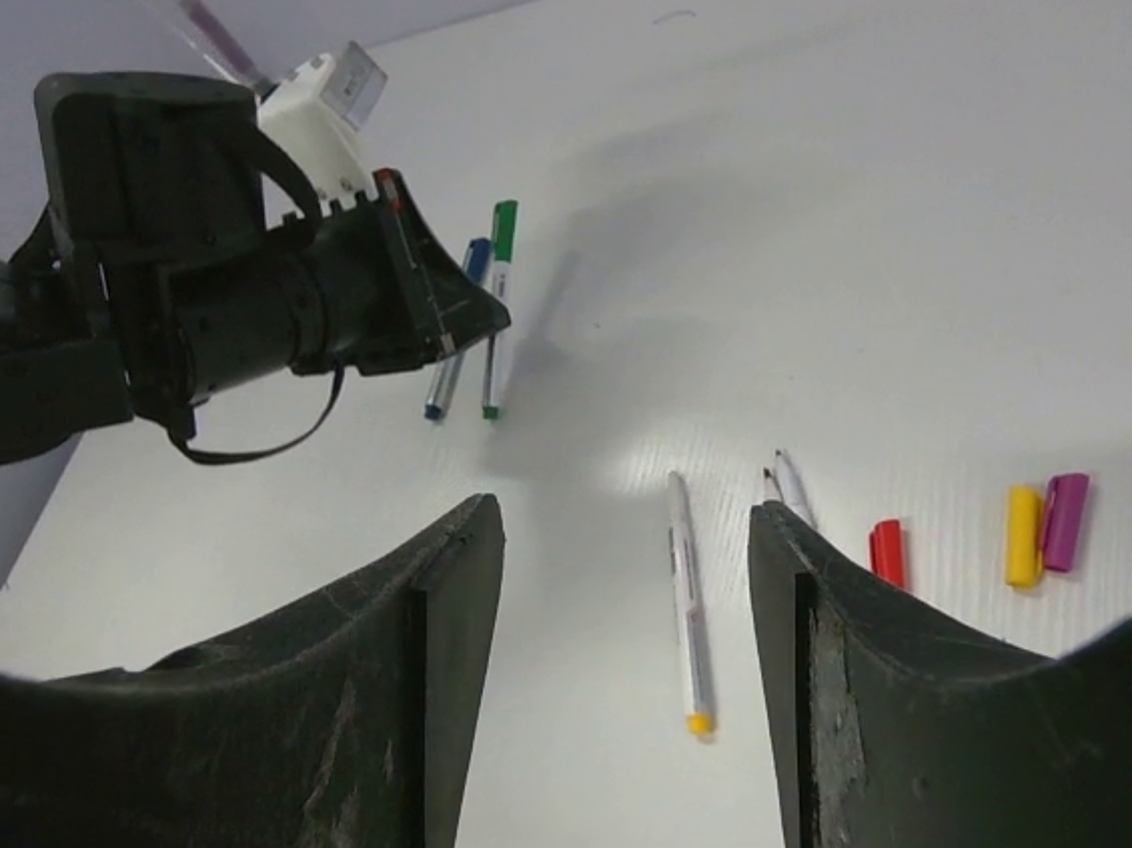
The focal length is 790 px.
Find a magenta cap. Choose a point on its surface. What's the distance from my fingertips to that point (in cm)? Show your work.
Where the fingertips would meet: at (640, 508), depth ≈ 14.9 cm
Magenta cap: at (1066, 490), depth ≈ 32.3 cm
Ahead = object depth - fingertip depth = 32.3 - 14.9 = 17.4 cm
Right of the fingertips ≈ 17.2 cm
Down from the fingertips ≈ 1.2 cm
Total distance = sqrt(ahead^2 + right^2 + down^2) = sqrt(17.4^2 + 17.2^2 + 1.2^2) = 24.5 cm
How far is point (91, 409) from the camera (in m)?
0.28
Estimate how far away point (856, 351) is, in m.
0.40
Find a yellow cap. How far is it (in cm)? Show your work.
Location: (1022, 500)
Edge pixels: (1023, 486), (1023, 586)
Span in pixels = 586 - 486 = 100 px
Real span ≈ 4.2 cm
Depth = focal length * real span / span in pixels = 790 * 4.2 / 100 = 33.2 cm
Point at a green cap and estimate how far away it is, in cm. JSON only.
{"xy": [505, 213], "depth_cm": 53.3}
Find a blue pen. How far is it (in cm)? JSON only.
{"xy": [477, 249], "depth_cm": 55.0}
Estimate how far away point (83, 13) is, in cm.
73.1
